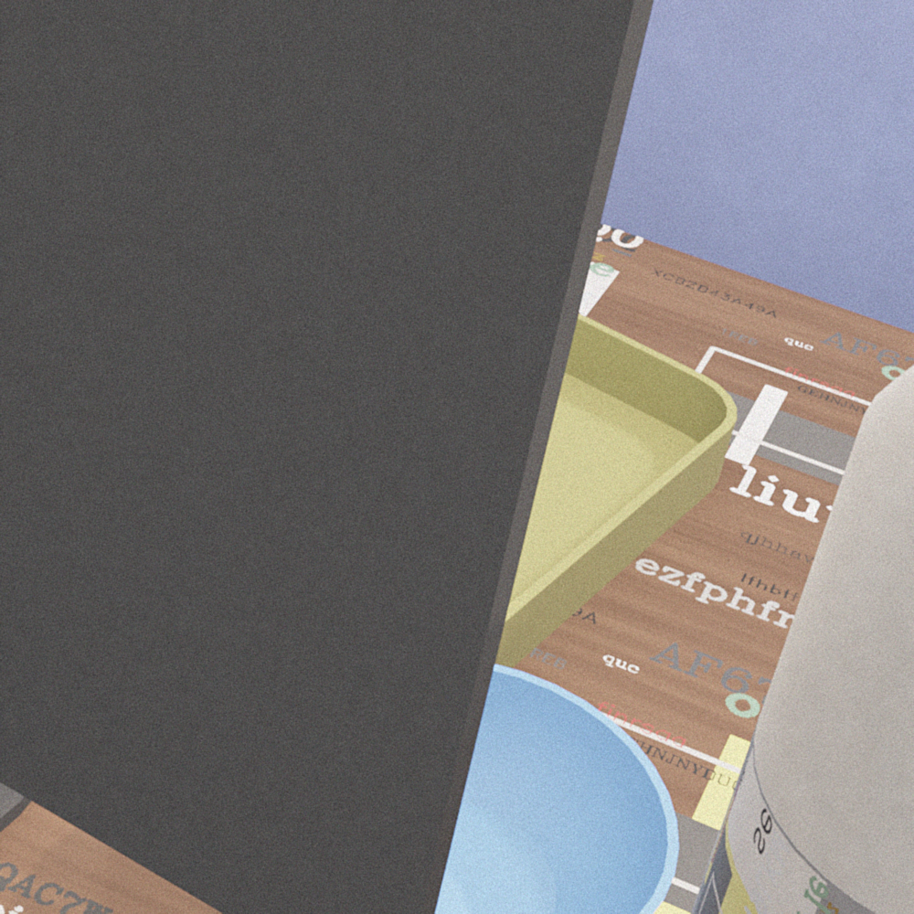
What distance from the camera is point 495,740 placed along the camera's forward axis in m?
0.606

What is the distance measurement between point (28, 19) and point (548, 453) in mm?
427

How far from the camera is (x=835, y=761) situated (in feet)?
1.245

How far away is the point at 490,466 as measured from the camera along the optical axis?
1.131ft

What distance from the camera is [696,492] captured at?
29.36 inches

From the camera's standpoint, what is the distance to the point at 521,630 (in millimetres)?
651

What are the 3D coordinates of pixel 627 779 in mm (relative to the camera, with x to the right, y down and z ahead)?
(49, 93, 586)

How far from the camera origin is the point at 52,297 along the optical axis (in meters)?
0.380

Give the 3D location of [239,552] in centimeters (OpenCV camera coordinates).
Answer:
(-4.1, 1.8, 38.5)

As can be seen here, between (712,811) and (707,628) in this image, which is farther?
(707,628)

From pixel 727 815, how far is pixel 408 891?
0.073 meters

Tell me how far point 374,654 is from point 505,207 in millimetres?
100

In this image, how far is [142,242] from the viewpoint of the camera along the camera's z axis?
0.362m

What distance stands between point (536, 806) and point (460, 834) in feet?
0.082

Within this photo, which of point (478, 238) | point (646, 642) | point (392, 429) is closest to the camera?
point (478, 238)

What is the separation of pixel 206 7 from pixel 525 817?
0.327m

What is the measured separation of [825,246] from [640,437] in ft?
1.266

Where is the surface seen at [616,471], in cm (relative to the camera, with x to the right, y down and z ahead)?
(6.0, 0.5, 75.6)

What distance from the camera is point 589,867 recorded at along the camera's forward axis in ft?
1.903

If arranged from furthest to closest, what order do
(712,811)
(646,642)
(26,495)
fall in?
1. (646,642)
2. (712,811)
3. (26,495)

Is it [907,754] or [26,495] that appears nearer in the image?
[907,754]

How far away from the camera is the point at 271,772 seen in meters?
0.409

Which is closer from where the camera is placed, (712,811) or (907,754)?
(907,754)
